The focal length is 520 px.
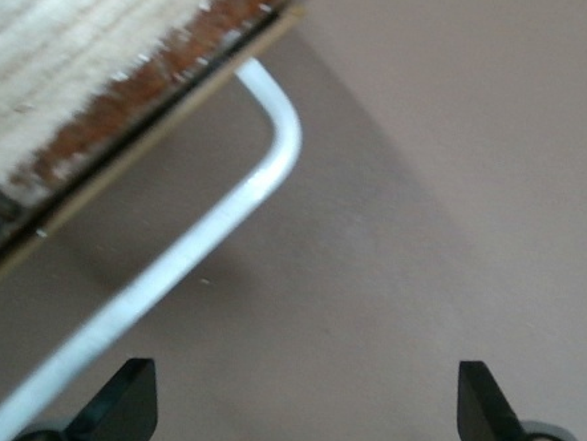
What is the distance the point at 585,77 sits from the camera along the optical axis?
0.326m

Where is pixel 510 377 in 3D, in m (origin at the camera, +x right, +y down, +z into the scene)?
(0.140, 0.101, 0.324)

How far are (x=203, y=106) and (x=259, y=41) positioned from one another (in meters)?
0.174

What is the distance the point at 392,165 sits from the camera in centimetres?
30.2

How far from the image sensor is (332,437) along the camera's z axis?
0.990 feet

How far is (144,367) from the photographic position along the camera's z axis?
0.500 ft

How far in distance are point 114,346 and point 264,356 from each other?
0.079 metres

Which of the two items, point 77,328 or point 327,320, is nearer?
point 77,328

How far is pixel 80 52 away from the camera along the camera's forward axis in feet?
0.519

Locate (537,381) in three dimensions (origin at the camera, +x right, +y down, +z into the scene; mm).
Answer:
(160, 106, 328)

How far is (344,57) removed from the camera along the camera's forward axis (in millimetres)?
294

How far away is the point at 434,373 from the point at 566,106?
19.4cm

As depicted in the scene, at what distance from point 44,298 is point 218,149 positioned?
0.114 m

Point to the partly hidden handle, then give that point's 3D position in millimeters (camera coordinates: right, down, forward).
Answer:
(175, 263), at (-58, 21, 263)

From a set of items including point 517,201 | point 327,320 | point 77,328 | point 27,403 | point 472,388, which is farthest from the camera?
point 517,201

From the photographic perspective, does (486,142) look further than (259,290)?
Yes

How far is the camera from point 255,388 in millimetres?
292

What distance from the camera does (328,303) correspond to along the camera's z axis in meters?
0.298
